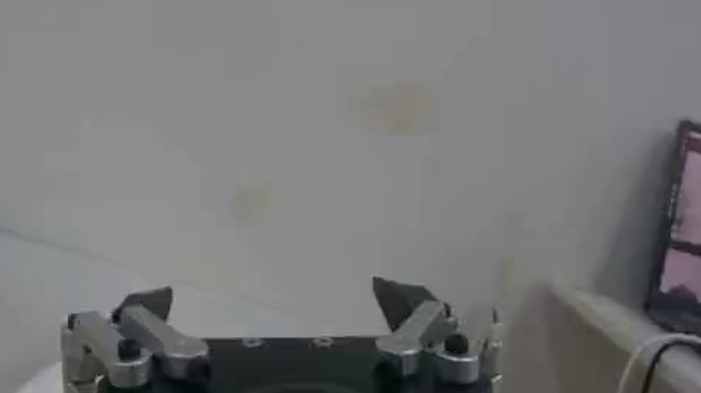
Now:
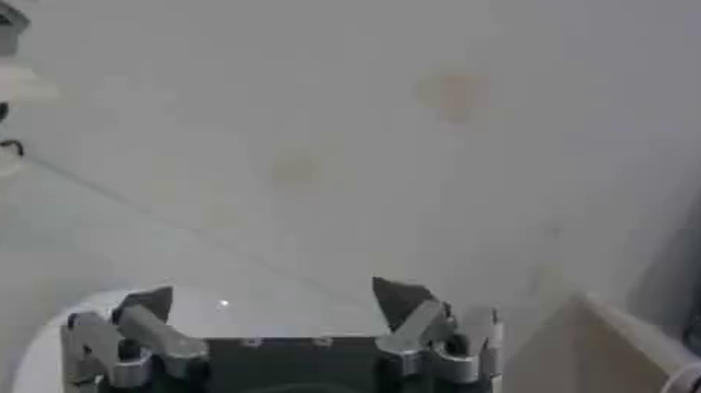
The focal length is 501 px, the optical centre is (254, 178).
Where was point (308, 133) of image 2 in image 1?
[256, 165]
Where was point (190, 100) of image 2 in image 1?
[137, 149]
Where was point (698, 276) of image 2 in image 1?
[651, 249]
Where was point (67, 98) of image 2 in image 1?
[15, 164]
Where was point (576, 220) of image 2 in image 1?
[528, 211]
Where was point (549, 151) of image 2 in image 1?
[490, 149]
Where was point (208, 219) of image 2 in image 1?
[173, 262]
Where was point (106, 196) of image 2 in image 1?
[68, 255]
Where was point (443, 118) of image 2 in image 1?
[385, 132]
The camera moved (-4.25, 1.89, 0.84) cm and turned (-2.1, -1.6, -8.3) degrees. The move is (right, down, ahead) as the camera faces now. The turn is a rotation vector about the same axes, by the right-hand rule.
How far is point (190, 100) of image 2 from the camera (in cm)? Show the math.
Match in image 1: (137, 149)
Lens distortion: small
Without the rotation = (137, 149) rotated by (2.1, 1.6, 8.3) degrees = (158, 115)
Parallax in x = 158 - 190 = -32 px
Pixels from centre = 158 - 254 = -96 px
Depth = (focal length × move right - pixels from centre × move ahead) / parallax = (501 × (-4.25) - (-96) × 0.84) / (-32) = (-2129.25 - (-80.64)) / (-32) = -2048.61 / (-32) = 64.0 cm
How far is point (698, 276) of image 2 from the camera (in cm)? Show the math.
Match in image 1: (651, 249)
Lens distortion: small
Without the rotation = (651, 249) rotated by (2.1, 1.6, 8.3) degrees = (658, 290)
Parallax in x = 658 - 698 = -40 px
Pixels from centre = 658 - 254 = 404 px
Depth = (focal length × move right - pixels from centre × move ahead) / parallax = (501 × (-4.25) - 404 × 0.84) / (-40) = (-2129.25 - 339.36) / (-40) = -2468.61 / (-40) = 61.7 cm
